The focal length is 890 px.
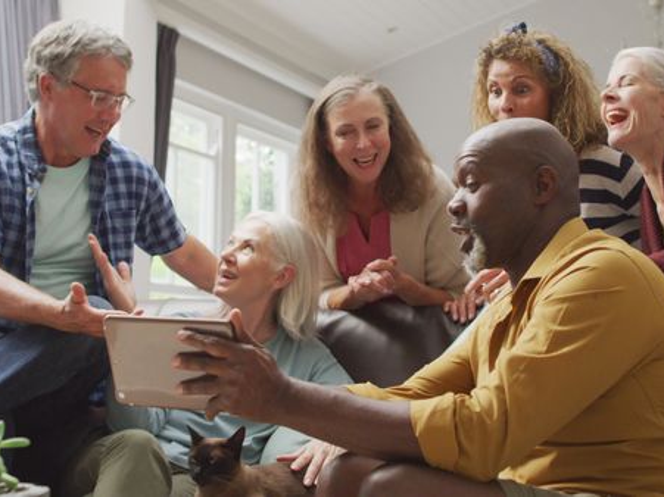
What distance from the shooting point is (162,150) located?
555 centimetres

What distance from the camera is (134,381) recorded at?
1.41 m

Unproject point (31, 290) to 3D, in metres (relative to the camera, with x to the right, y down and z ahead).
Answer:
(-0.66, 0.09, 1.98)

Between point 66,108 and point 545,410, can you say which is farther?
point 66,108

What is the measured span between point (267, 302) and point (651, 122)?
1080mm

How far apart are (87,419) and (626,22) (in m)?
6.63

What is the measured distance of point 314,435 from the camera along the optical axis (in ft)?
4.17

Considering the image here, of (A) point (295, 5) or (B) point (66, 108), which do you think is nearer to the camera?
(B) point (66, 108)

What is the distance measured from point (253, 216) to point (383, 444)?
4.45ft

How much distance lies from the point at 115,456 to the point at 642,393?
1.16m

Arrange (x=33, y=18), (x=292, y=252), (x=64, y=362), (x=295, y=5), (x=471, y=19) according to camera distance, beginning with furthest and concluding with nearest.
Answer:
1. (x=471, y=19)
2. (x=295, y=5)
3. (x=33, y=18)
4. (x=292, y=252)
5. (x=64, y=362)

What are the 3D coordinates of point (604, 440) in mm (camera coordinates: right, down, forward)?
(390, 275, 1256)

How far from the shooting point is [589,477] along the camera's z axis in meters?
1.27

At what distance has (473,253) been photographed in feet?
4.72

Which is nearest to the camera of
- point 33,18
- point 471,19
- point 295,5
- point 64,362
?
point 64,362

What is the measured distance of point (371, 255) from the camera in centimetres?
261

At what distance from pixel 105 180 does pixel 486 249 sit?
1.23 metres

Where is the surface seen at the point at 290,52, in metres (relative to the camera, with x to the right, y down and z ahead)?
(-0.32, -1.55, 7.02)

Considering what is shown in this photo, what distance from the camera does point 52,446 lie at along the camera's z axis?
210 cm

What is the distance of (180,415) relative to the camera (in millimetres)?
2291

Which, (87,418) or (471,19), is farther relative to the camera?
(471,19)

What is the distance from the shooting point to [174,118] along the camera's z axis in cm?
635

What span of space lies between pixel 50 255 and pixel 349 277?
2.79 feet
